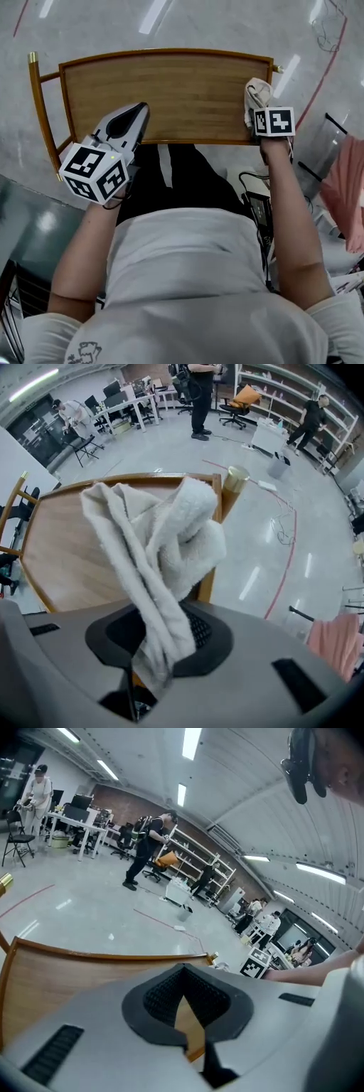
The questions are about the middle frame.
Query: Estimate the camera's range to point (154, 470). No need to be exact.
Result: Maybe 108 centimetres.
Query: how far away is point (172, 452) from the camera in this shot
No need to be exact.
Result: It's about 118 centimetres away.
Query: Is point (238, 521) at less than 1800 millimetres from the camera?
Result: Yes
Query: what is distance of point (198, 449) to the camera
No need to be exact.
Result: 118 centimetres or so.
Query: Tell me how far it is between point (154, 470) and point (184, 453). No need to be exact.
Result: It's about 50 centimetres.
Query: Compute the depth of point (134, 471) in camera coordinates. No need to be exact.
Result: Point (134, 471) sits about 110 centimetres away.
